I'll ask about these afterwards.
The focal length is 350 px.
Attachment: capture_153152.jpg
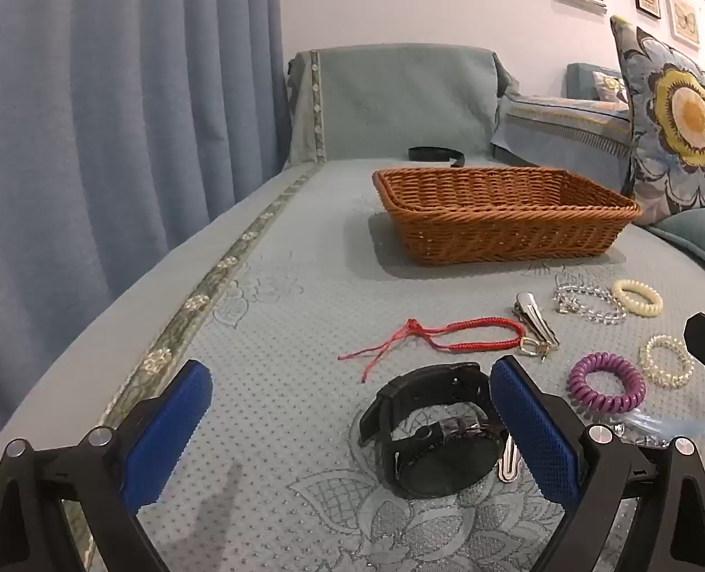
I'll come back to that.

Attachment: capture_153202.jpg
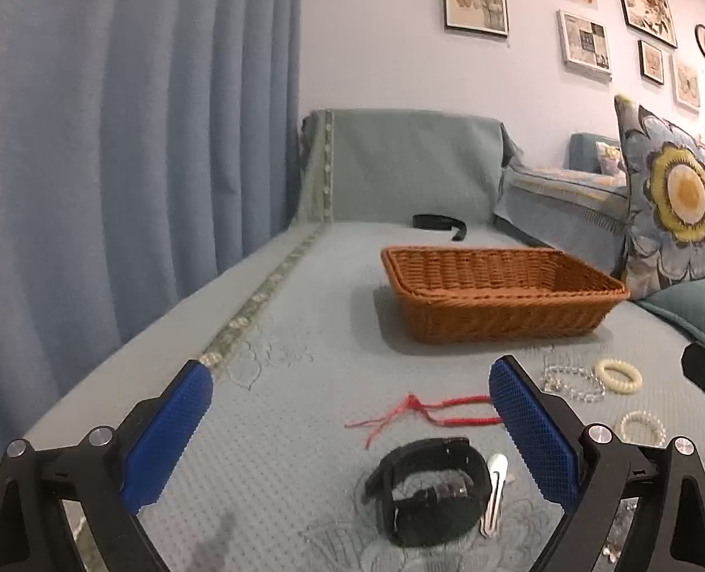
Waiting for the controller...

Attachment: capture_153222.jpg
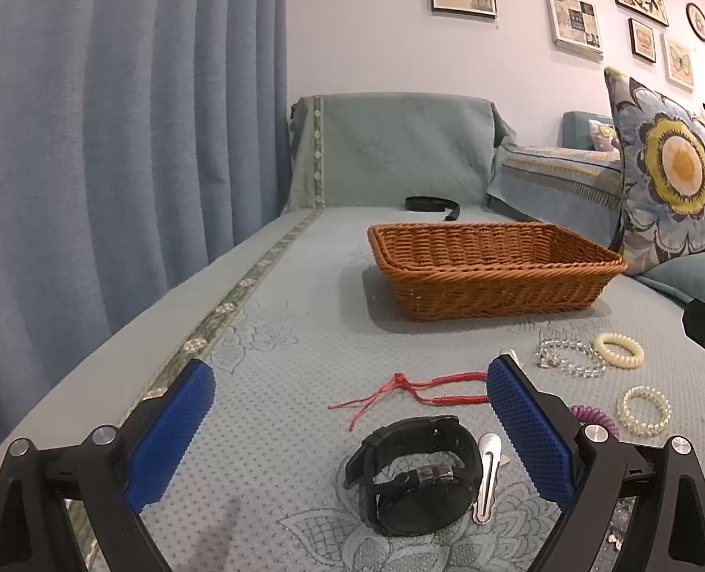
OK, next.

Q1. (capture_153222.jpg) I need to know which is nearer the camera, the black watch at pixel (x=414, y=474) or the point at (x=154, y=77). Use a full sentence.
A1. The nearer to the camera, of the black watch at pixel (x=414, y=474) and the point at (x=154, y=77), is the black watch at pixel (x=414, y=474).

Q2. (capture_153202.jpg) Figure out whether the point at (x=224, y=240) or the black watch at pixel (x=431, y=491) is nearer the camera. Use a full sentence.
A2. Comparing the black watch at pixel (x=431, y=491) with the point at (x=224, y=240), the nearer to the camera is the black watch at pixel (x=431, y=491).

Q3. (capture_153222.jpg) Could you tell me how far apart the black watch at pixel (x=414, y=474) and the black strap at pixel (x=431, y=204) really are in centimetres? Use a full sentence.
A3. The vector from the black watch at pixel (x=414, y=474) to the black strap at pixel (x=431, y=204) has a length of 108.0 cm.

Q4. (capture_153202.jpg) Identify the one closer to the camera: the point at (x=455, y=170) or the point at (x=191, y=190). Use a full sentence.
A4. Depth-wise, of the point at (x=455, y=170) and the point at (x=191, y=190), the nearer is the point at (x=191, y=190).

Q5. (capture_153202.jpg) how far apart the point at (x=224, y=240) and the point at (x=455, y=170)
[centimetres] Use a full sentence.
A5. As the crow flies, the point at (x=224, y=240) to the point at (x=455, y=170) is 88.2 cm.

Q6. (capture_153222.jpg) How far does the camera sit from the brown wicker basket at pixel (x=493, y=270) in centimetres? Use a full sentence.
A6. The brown wicker basket at pixel (x=493, y=270) appears at a camera distance of 29.6 cm.

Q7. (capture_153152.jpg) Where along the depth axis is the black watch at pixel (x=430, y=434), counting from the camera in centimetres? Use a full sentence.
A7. From where the picture was taken, the black watch at pixel (x=430, y=434) is about 12.3 cm away.

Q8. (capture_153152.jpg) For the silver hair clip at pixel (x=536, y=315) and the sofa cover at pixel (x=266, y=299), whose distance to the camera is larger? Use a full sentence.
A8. Between the silver hair clip at pixel (x=536, y=315) and the sofa cover at pixel (x=266, y=299), the object deeper in the scene is the sofa cover.

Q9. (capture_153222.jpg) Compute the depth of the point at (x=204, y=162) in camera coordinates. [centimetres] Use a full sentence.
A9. The depth of the point at (x=204, y=162) is 74.5 cm.

